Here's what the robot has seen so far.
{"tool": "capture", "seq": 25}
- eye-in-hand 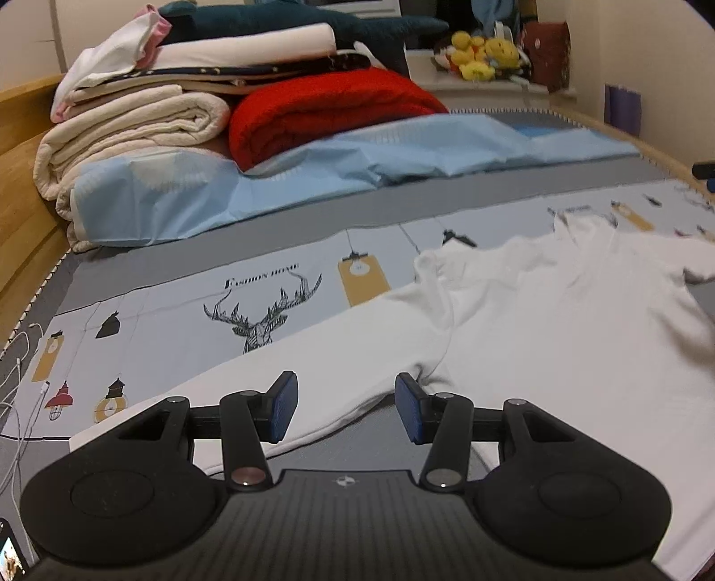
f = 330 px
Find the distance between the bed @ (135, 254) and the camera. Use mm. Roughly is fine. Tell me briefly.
I'd say 687 millimeters.

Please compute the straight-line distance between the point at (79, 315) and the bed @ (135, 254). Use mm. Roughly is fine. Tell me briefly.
Somewhere around 216 millimeters.

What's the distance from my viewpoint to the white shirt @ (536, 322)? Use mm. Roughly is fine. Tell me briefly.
Depth: 370 millimeters.

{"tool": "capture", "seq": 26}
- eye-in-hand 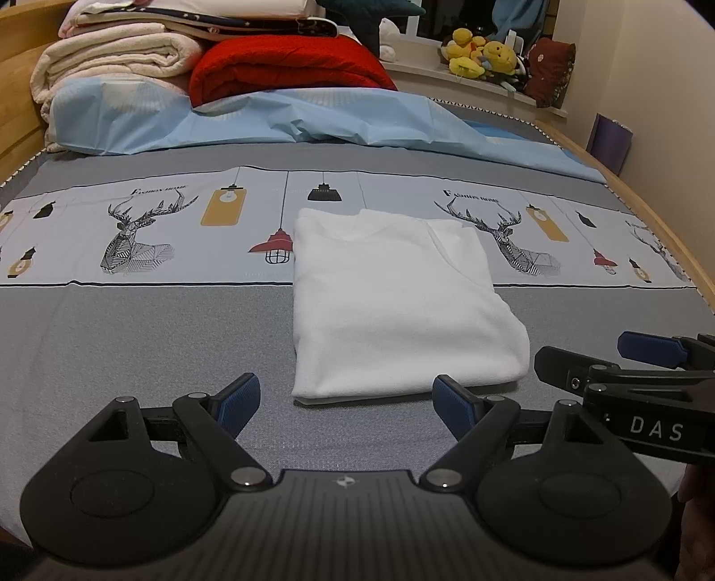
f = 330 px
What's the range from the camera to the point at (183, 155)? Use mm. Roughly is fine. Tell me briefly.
About 668 millimeters.

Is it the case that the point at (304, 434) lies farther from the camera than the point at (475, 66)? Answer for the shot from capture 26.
no

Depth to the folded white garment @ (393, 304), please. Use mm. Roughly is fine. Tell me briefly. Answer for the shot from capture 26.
Its depth is about 327 millimeters.

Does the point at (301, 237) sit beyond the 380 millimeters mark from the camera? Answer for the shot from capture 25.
yes

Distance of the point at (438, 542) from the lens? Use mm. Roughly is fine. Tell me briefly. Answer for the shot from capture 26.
Approximately 43 millimeters.

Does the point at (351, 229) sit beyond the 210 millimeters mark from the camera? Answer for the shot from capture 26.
yes

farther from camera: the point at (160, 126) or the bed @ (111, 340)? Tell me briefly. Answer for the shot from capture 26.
I'd go with the point at (160, 126).

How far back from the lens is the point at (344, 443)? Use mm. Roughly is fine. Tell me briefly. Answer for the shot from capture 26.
It's roughly 271 millimeters from the lens.

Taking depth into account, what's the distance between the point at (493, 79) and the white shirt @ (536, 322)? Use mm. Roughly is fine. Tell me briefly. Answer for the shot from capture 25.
Just about 1382 millimeters.

